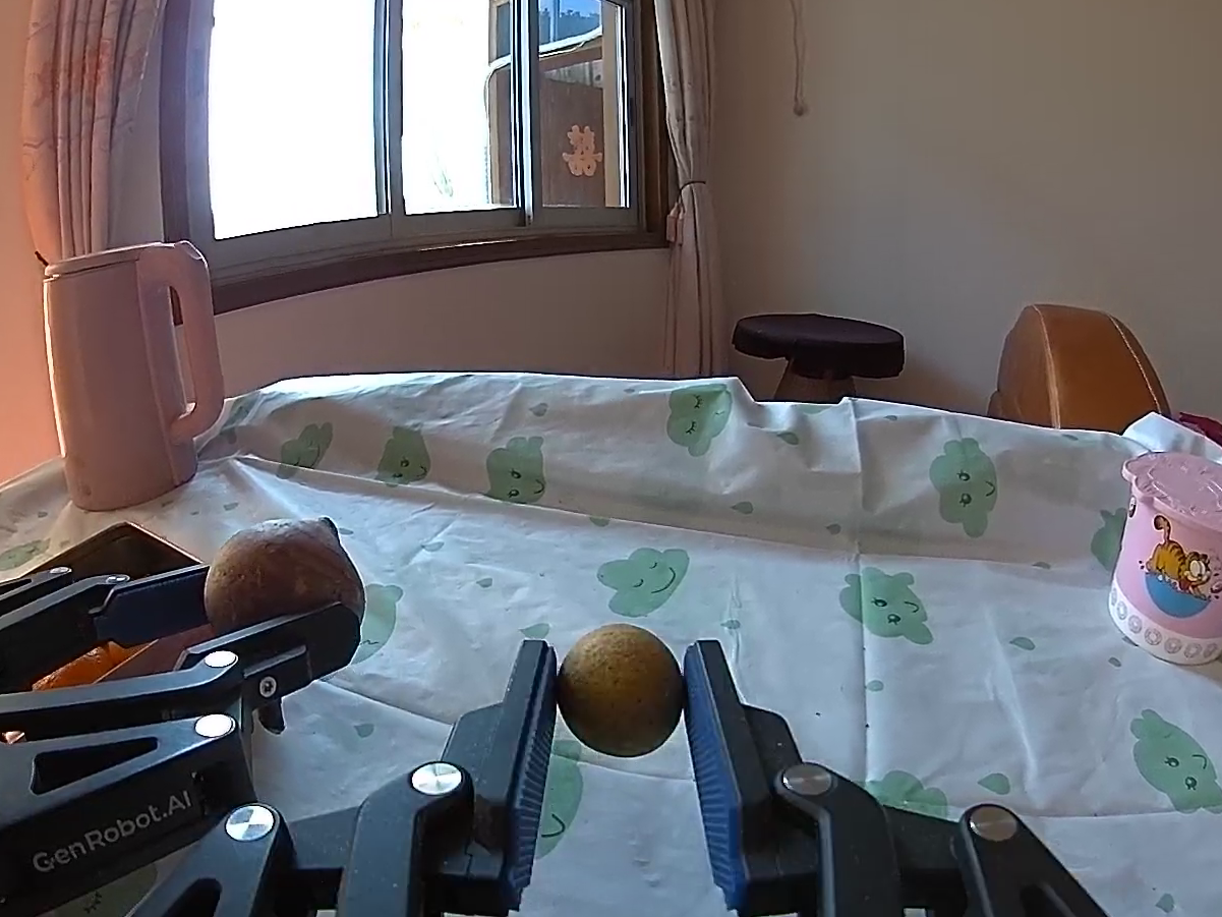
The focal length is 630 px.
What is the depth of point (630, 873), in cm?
16.4
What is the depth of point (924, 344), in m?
2.13
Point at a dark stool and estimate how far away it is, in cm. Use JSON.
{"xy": [829, 349], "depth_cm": 185.6}
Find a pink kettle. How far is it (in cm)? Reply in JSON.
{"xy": [128, 414], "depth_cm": 39.7}
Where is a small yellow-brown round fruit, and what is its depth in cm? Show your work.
Pixel: (620, 689)
Opposite edges: (574, 644), (667, 737)
Size in pixels = √((667 − 574)² + (737 − 644)²) = 132 px
Actual size ≈ 2.5 cm
Depth = focal length × actual size / size in pixels = 630 × 2.5 / 132 = 11.9 cm
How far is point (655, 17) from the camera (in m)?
1.80
